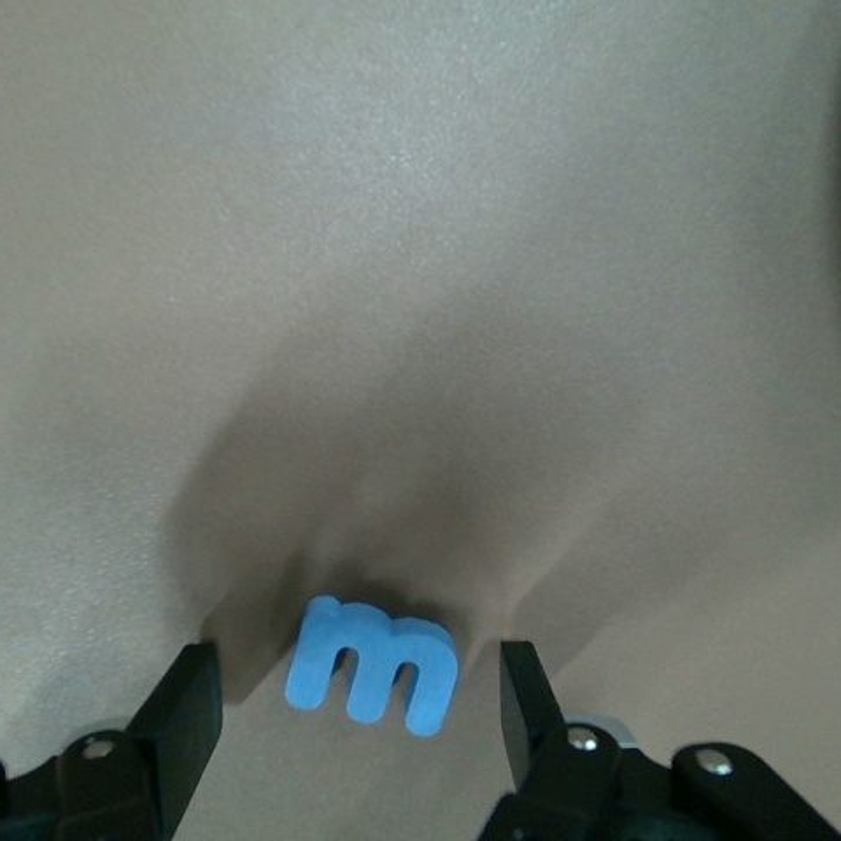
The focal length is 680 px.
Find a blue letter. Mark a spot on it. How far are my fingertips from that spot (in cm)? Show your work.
Where the fingertips would meet: pixel (358, 670), depth: about 16.4 cm
Blue letter: pixel (386, 643), depth: about 14.7 cm
Forward = object depth - fingertip depth = 14.7 - 16.4 = -1.7 cm
Right of the fingertips: about 0.7 cm
Down from the fingertips: about -1.2 cm
Straight-line distance = sqrt(forward^2 + right^2 + down^2) = sqrt((-1.7)^2 + 0.7^2 + (-1.2)^2) = 2.2 cm
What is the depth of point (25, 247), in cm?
13.7
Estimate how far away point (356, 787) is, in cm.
16.1
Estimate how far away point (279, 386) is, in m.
0.144
